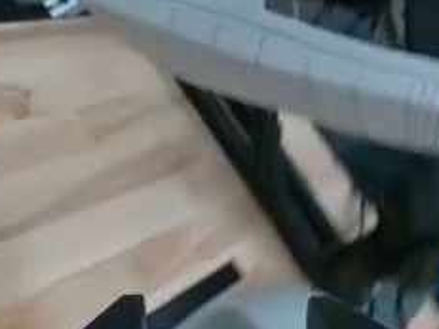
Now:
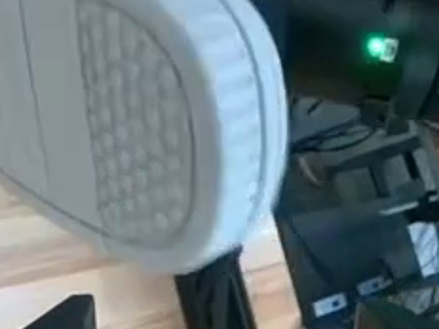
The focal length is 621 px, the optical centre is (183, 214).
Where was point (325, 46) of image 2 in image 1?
moved
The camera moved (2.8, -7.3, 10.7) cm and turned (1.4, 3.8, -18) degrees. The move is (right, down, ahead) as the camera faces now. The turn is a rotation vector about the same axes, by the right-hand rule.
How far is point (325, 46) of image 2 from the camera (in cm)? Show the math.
In image 1: it moved, so can't triangulate
Depth ≈ 19.5 cm
